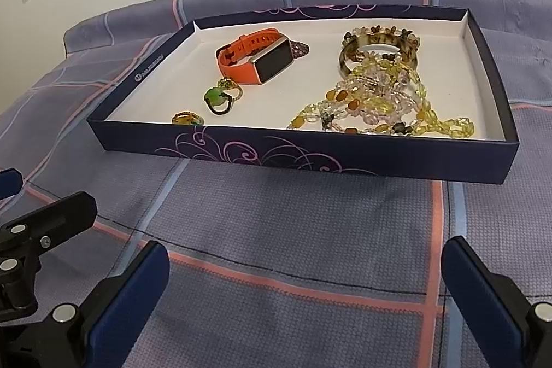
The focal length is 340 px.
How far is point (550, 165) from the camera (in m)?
0.163
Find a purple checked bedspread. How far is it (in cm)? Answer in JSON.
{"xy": [303, 347], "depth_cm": 12.2}
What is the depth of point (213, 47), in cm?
34.2
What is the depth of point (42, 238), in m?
0.102
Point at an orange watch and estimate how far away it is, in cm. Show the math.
Position in the image: (266, 48)
Opposite edges: (223, 75), (288, 38)
Span in the image = sqrt((288 - 223)**2 + (75 - 38)**2) = 75 px
Physical span ~ 6.2 cm
Distance from the camera = focal length * physical span / span in the image = 340 * 6.2 / 75 = 28.1 cm
